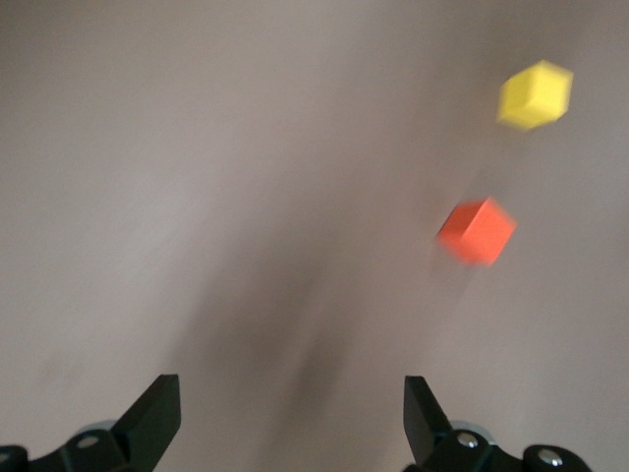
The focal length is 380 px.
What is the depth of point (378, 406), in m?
0.41
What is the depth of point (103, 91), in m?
0.34
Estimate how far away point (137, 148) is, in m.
0.35
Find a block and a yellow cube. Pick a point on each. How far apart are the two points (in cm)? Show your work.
Block: at (477, 230), depth ≈ 40.0 cm
Yellow cube: at (536, 95), depth ≈ 43.4 cm
Difference in the image plane ≈ 17.6 cm
Depth difference = 43.4 − 40.0 = 3.4 cm
Straight-line distance = √(difference in the image plane² + depth difference²) = √(17.6² + 3.4²) = 17.9 cm
